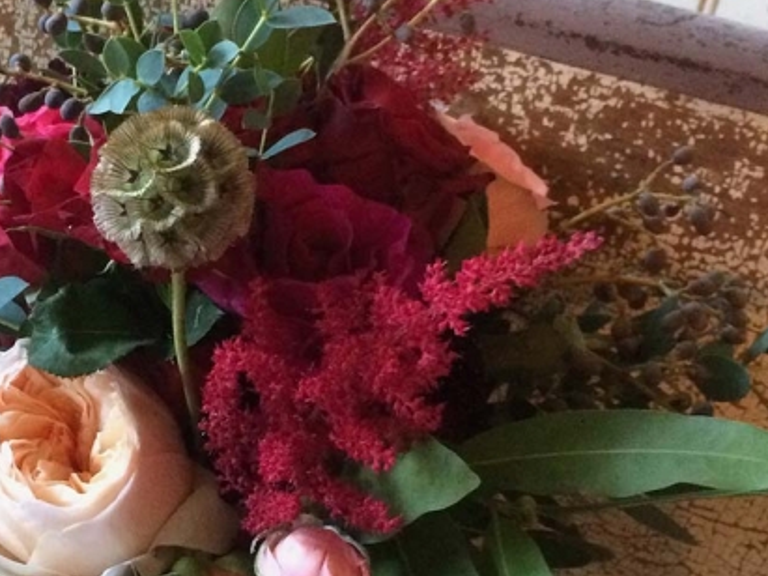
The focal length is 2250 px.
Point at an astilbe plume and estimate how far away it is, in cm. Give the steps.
Pixel: (350, 382)
Edge pixels: (219, 477), (589, 232)
Size in pixels = sqrt((589 - 219)^2 + (477 - 232)^2) = 444 px
Actual size: about 11.8 cm
Depth = focal length * actual size / size in pixels = 2250 * 11.8 / 444 = 59.8 cm
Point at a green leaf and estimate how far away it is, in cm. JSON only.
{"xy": [647, 455], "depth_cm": 61.5}
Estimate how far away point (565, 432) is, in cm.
62.5
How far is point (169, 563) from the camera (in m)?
0.639
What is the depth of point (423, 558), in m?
0.636
